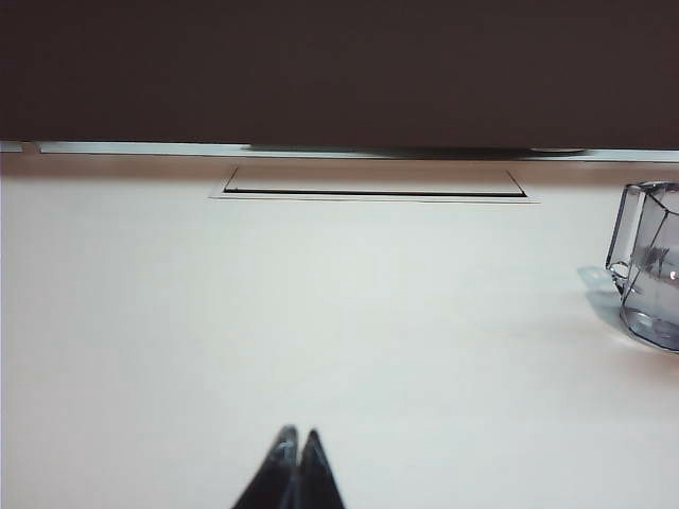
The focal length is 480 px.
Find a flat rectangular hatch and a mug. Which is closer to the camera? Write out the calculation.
Flat rectangular hatch: at (373, 183), depth ≈ 63.5 cm
Mug: at (649, 266), depth ≈ 34.0 cm
Comparison: 34.0 < 63.5
Closer: mug
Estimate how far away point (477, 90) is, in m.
0.652
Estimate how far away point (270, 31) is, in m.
0.616
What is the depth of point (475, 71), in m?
0.638
